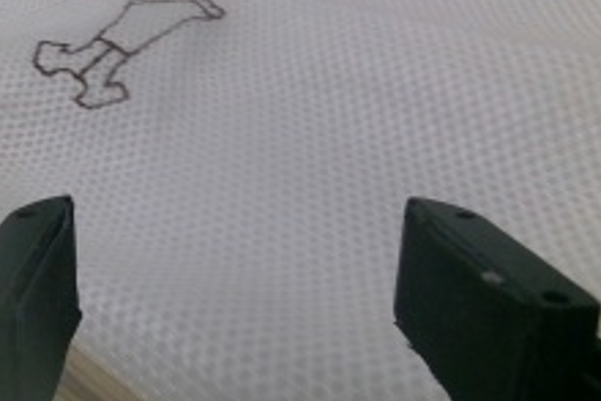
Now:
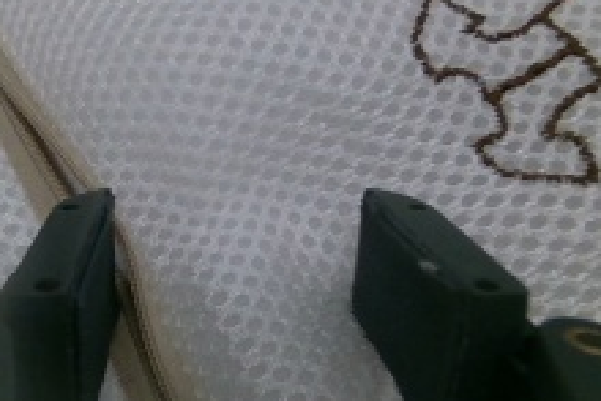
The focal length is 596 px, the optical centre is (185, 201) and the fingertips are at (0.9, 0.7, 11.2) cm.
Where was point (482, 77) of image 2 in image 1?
[71, 69]
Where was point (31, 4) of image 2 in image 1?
out of view
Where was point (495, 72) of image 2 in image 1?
[77, 65]
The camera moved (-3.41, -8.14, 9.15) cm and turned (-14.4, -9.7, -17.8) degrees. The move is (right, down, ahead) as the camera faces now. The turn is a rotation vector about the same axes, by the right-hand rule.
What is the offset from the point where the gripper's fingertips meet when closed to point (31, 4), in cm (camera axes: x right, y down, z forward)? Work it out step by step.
In image 1: out of view, so can't triangulate
Depth by eye ≈ 12.8 cm
Right of the camera = (x - centre x) * depth / focal length = (31 - 185) * 12.8 / 596 = -3.3 cm
Down from the camera = (y - centre y) * depth / focal length = (4 - 201) * 12.8 / 596 = -4.2 cm
Offset = (right, down, depth) - fingertips = (-3.3, -4.2, 12.8) - (0.9, 0.7, 11.2) = (-4.2, -4.9, 1.6) cm
Between the fingers? no
